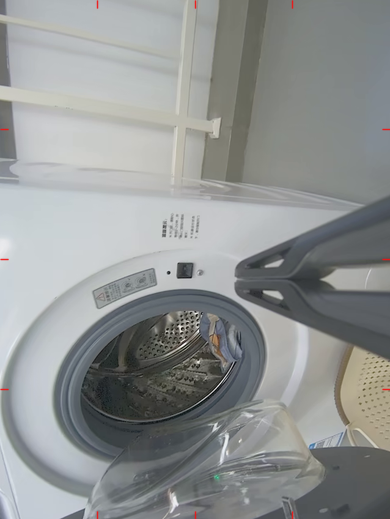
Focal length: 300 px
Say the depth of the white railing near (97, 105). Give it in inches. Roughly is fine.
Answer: Roughly 39 inches from the viewpoint.
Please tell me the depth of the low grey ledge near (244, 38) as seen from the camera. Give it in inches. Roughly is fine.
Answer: Somewhere near 40 inches.
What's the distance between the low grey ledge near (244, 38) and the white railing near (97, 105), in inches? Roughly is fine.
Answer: Looks like 21 inches.
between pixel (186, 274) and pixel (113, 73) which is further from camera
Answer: Pixel (113, 73), it's more distant.
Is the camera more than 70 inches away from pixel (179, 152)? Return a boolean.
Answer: False
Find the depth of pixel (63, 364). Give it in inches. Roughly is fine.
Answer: 15 inches, roughly.
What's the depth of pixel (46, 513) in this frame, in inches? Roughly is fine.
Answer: 16 inches or so.
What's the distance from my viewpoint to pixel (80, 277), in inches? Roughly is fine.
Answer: I'd say 14 inches.
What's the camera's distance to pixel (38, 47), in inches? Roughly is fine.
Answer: About 38 inches.
